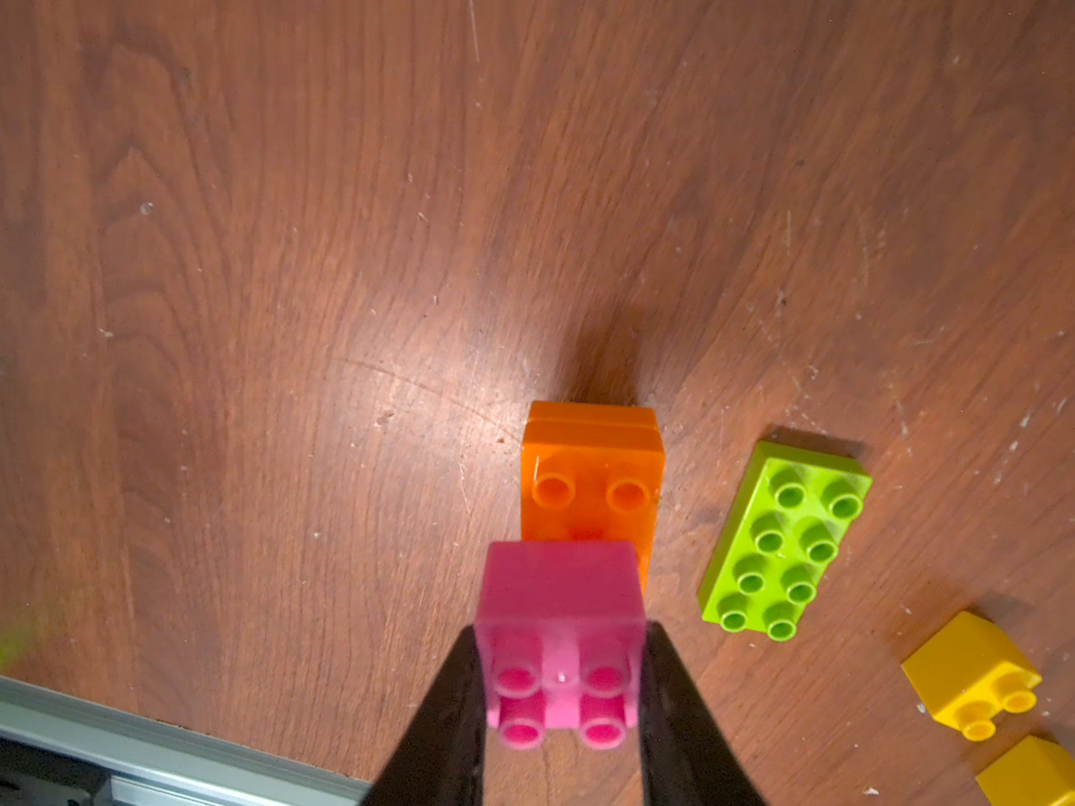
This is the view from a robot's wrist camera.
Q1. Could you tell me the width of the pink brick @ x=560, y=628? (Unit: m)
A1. about 0.030 m

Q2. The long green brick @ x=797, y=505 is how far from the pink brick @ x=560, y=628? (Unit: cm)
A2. about 8.3 cm

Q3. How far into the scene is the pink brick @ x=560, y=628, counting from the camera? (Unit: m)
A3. about 0.082 m

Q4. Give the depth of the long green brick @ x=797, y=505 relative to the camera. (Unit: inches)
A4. about 5.1 in

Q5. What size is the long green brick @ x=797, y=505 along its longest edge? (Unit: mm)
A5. about 63 mm

